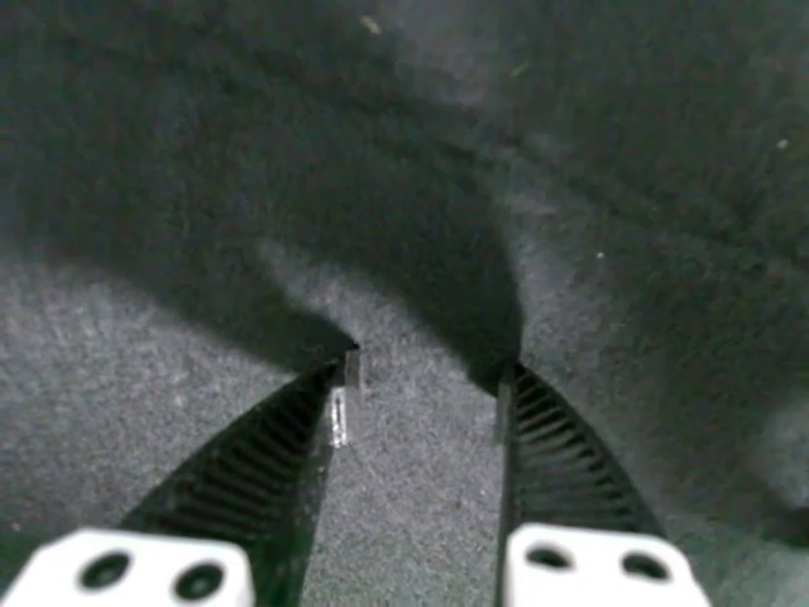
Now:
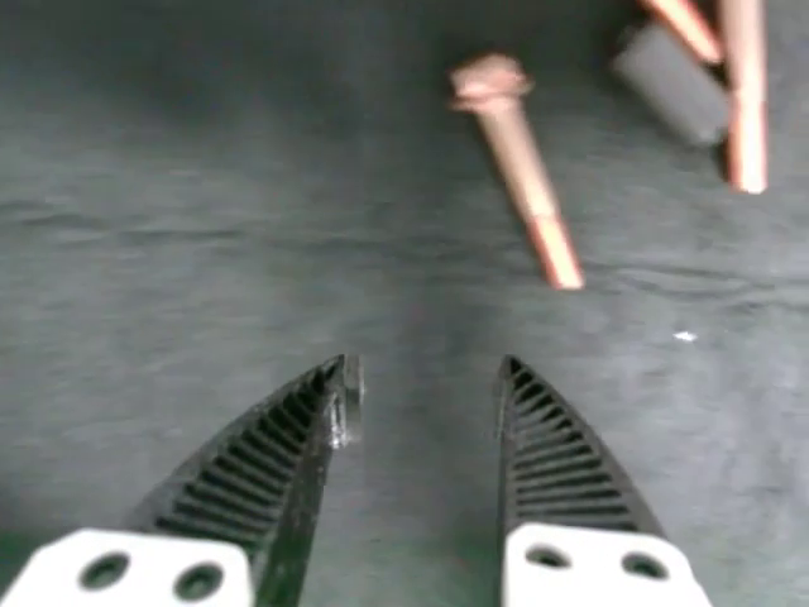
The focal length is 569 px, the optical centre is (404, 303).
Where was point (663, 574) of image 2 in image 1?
on the gripper
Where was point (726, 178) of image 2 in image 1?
out of view
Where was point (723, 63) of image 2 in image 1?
out of view
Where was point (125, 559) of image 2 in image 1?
on the gripper
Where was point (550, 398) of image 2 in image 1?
on the gripper
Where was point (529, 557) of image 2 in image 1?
on the gripper
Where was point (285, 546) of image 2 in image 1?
on the gripper
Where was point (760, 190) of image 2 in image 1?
out of view
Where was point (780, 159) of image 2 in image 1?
out of view
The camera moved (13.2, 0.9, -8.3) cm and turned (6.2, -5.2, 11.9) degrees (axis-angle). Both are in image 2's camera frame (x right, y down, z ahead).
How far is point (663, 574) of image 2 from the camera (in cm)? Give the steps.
Match in image 1: it moves with the camera, so can't triangulate
Estimated depth ≈ 7.4 cm
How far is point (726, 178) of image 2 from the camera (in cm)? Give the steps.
Match in image 1: out of view, so can't triangulate
Estimated depth ≈ 17.8 cm
